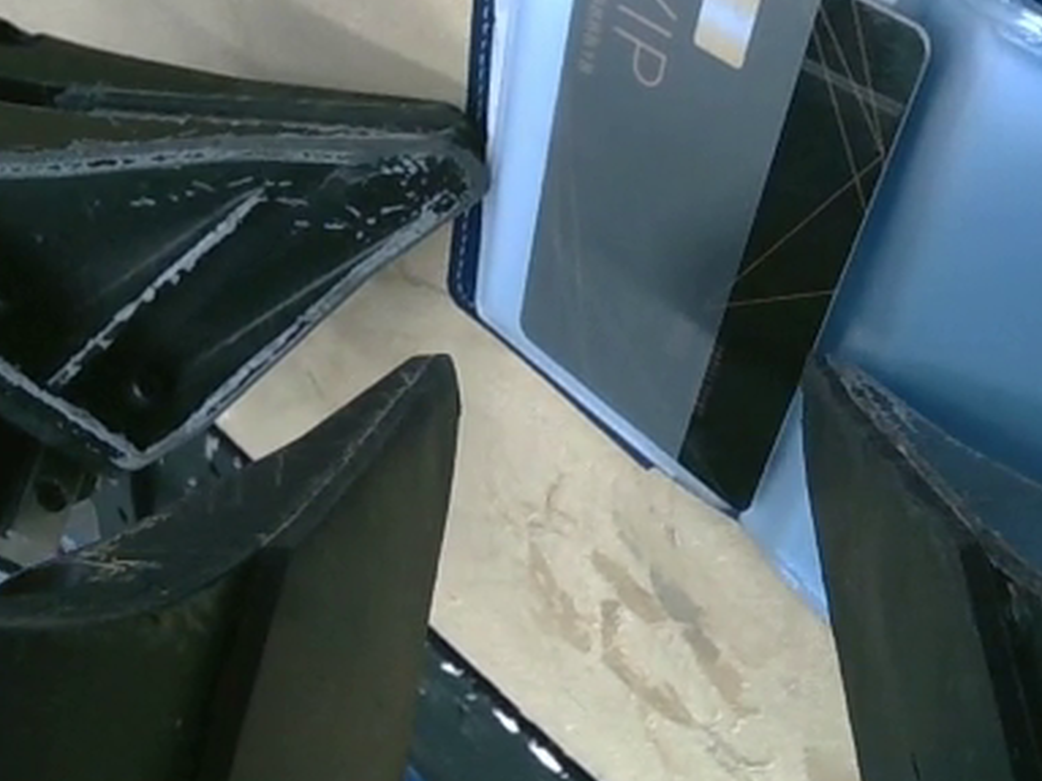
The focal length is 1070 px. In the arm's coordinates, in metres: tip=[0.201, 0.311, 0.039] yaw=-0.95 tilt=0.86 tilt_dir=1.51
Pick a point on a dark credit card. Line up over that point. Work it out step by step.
Dark credit card: at (695, 208)
Going straight down, the gripper lands at: (696, 340)
Offset right in the picture: about 0.000 m
Offset up in the picture: about 0.021 m
Picture right, in the arm's axes = (cos(yaw), sin(yaw)) = (cos(-0.95), sin(-0.95)) = (0.582, -0.813)
Picture up, in the arm's axes = (-sin(yaw), cos(yaw)) = (0.813, 0.582)
Move = offset right * picture right + offset up * picture up = 0.000 * (0.582, -0.813) + 0.021 * (0.813, 0.582) = (0.017, 0.012) m
Target = tip + move = (0.201, 0.311) + (0.017, 0.012) = (0.218, 0.323) m
Distance to move = sqrt(0.017^2 + 0.012^2) = 0.021 m
Lined up already (within 0.02 m)? 0.021 >= 0.02, so no
